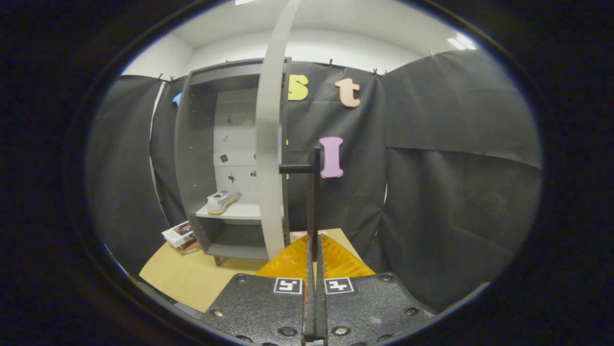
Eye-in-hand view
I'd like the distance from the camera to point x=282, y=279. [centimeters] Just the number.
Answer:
5.5
